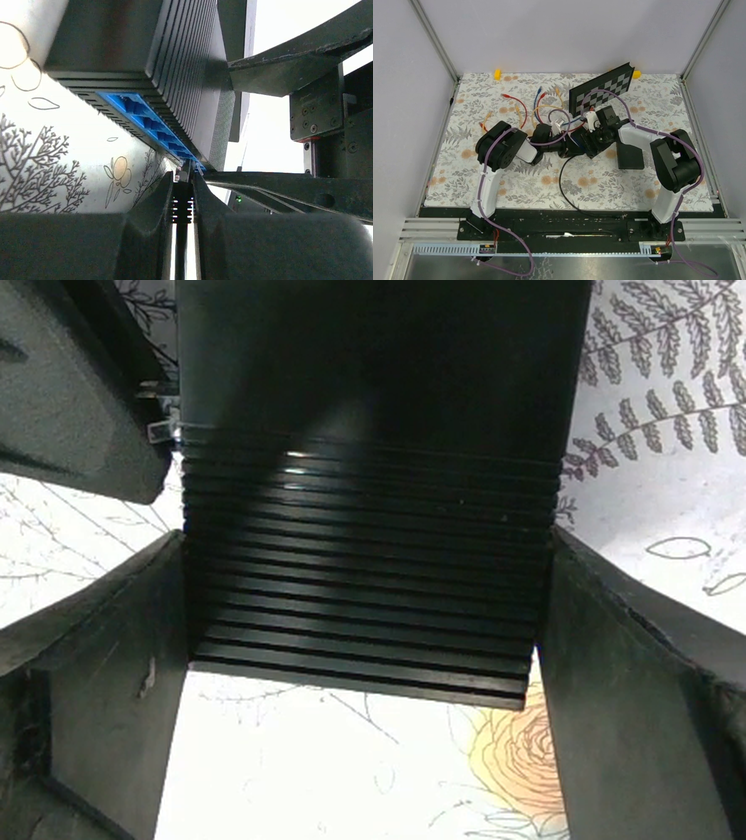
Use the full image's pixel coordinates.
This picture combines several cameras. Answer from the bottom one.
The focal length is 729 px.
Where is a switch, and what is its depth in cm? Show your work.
Pixel: (370, 328)
Endpoints: (181, 376), (576, 376)
Apparent size = 576 − 181 = 395 px
Real size ≈ 6.4 cm
Distance from the camera = focal length × real size / apparent size = 729 × 6.4 / 395 = 11.8 cm
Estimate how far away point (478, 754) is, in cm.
17.5
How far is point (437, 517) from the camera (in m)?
0.12
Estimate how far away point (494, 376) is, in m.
0.12
